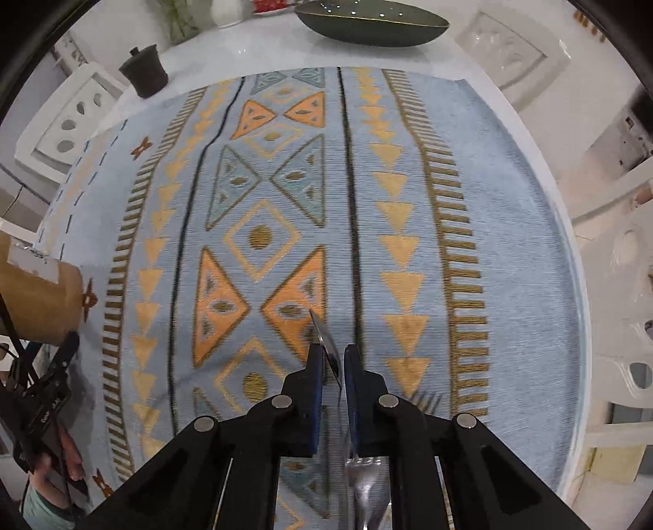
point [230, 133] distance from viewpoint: 0.207 m
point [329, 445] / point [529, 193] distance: 0.266 m
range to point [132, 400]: 0.142 m
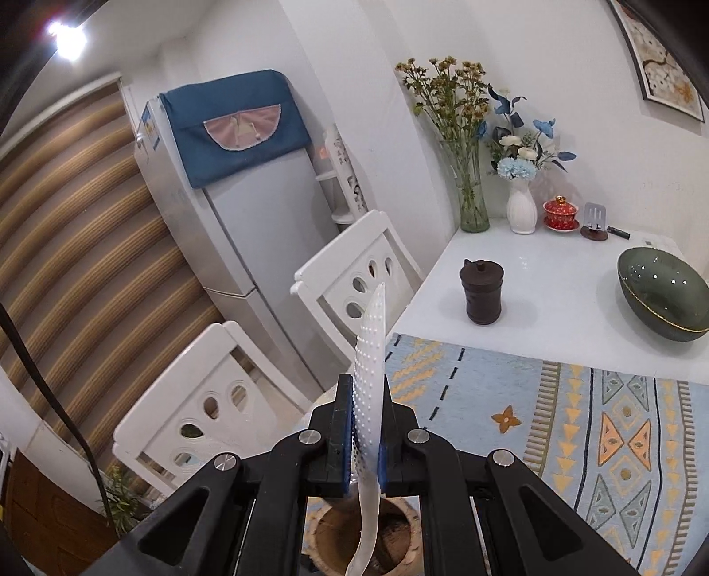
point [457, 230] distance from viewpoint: 0.806 m
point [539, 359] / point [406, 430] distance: 0.392 m
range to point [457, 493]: 0.054 m
